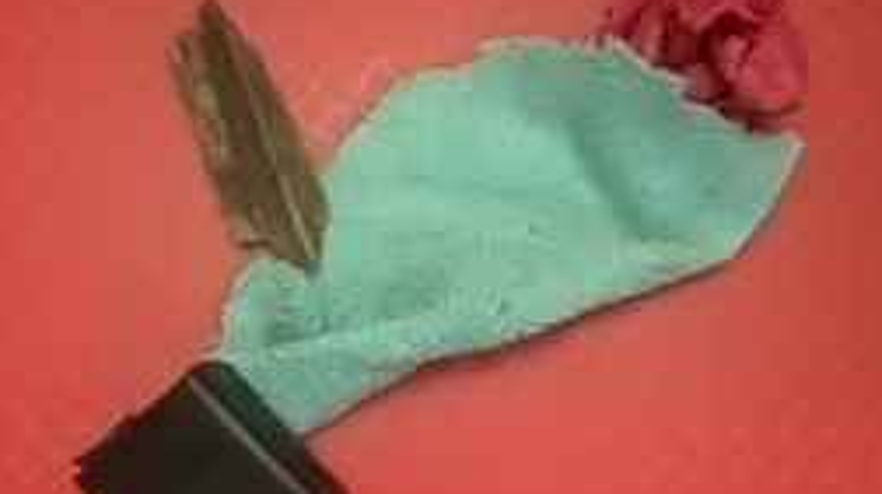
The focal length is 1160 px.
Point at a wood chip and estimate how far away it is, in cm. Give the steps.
Position in the image: (246, 134)
Endpoints: (197, 8), (302, 272)
Span in the image = √((302 - 197)² + (272 - 8)²) = 284 px
Physical span ≈ 7.0 cm
Distance from the camera = focal length · physical span / span in the image = 1160 · 7.0 / 284 = 28.6 cm
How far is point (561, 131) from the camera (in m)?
0.282
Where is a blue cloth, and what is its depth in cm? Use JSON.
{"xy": [523, 218], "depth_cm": 28.3}
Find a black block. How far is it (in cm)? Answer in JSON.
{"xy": [211, 488], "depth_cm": 26.5}
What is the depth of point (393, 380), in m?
0.285
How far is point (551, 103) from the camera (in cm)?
28.1
